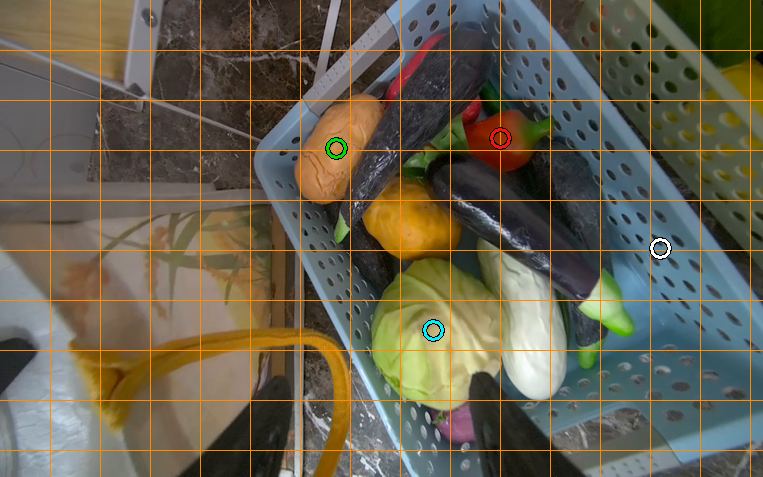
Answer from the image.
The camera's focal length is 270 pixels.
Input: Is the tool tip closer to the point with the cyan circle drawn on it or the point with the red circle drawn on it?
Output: the point with the cyan circle drawn on it
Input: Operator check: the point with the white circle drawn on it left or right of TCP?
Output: right
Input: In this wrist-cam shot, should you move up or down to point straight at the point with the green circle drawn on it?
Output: up
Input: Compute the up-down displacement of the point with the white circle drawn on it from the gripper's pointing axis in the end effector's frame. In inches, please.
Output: up by 0.4 inches
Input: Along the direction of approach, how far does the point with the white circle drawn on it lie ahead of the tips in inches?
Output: 3.0 inches
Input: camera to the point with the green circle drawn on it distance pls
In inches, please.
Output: 7.8 inches
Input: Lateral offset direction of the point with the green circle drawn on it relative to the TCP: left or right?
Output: left
